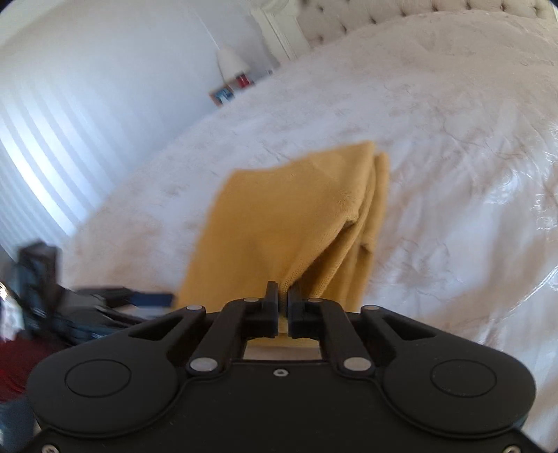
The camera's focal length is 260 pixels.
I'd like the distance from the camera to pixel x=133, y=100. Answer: 1.289m.
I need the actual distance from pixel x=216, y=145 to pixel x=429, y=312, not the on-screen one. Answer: 0.627m.
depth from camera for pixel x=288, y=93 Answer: 0.759m.
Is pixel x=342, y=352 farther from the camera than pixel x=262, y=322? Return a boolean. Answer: False
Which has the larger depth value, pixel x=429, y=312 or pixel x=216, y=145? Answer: Pixel x=216, y=145.
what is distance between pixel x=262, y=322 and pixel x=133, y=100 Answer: 1.729m.
